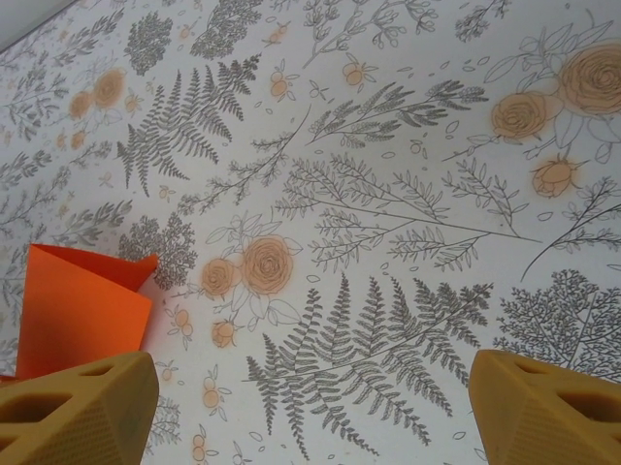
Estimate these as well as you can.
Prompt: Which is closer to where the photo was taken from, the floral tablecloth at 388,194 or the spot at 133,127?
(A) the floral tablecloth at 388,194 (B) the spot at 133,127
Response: (A) the floral tablecloth at 388,194

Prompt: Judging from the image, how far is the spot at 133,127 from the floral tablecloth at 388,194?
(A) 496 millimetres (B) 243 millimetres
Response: (B) 243 millimetres

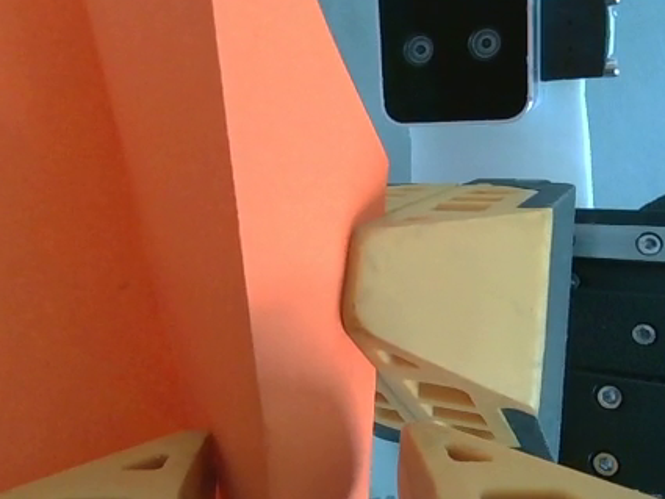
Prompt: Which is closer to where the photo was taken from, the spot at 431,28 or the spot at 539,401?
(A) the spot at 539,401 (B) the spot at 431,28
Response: (A) the spot at 539,401

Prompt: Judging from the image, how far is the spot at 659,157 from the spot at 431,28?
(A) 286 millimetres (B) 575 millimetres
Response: (B) 575 millimetres

